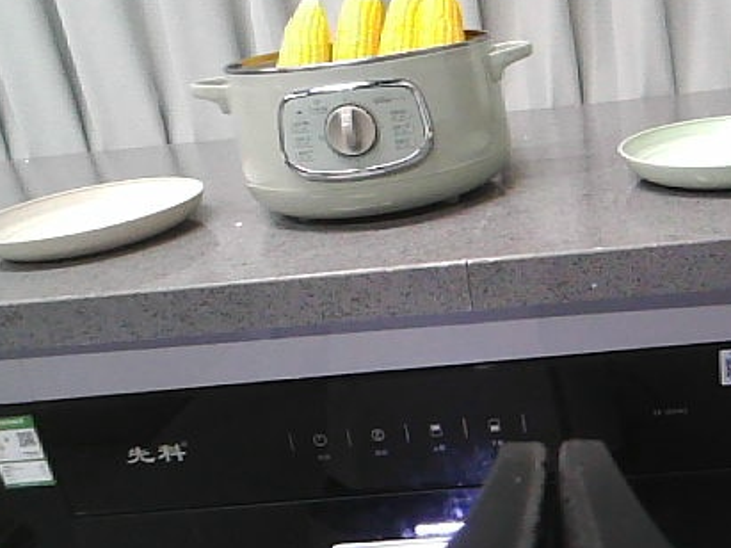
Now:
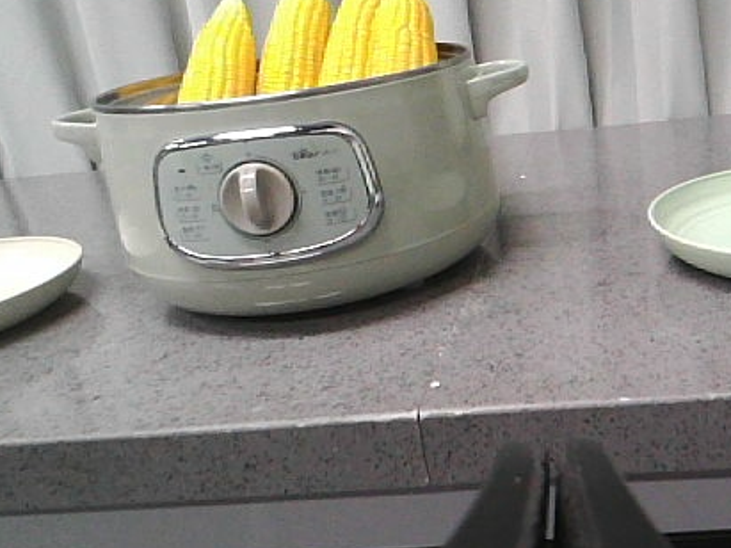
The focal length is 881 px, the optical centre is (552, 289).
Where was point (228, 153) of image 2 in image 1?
[331, 99]
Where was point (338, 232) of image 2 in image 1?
[404, 154]
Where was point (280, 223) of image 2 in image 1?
[365, 147]
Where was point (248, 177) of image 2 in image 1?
[345, 115]
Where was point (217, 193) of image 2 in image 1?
[324, 126]
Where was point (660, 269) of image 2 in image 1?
[627, 186]
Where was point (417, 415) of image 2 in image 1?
[465, 262]
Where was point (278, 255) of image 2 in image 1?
[363, 170]
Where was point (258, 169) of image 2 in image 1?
[352, 110]
